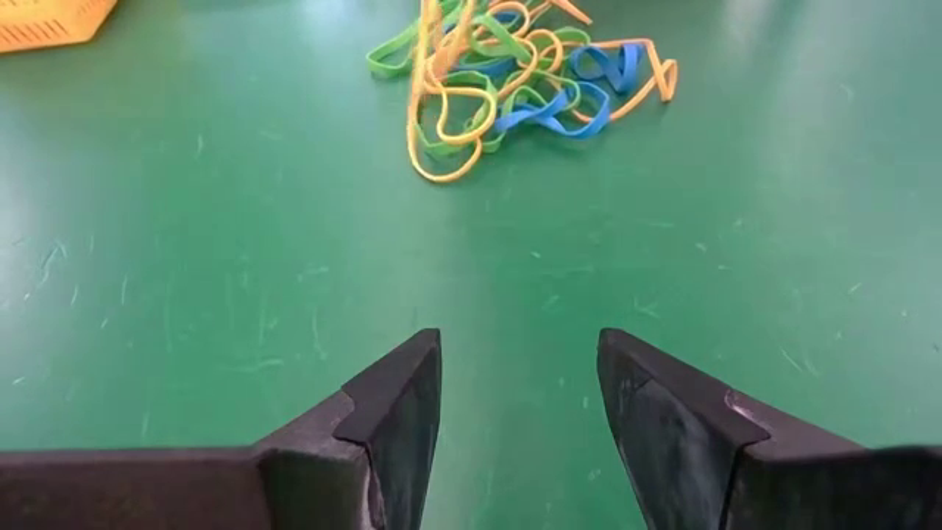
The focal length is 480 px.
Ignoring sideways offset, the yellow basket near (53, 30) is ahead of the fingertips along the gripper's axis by 26 cm.
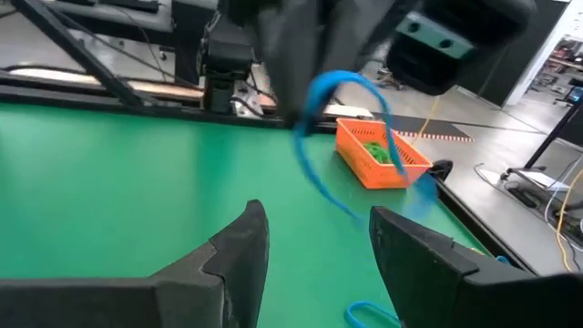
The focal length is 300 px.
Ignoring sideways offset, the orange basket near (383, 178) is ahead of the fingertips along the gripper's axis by 33 cm.
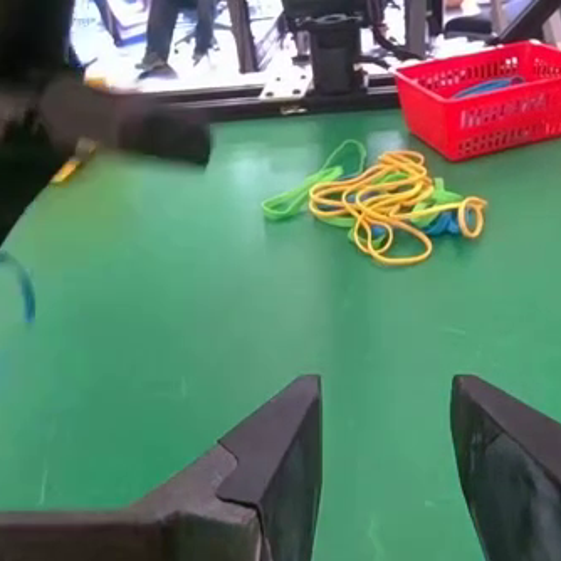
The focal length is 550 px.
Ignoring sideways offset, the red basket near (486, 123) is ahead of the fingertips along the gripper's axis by 36 cm.
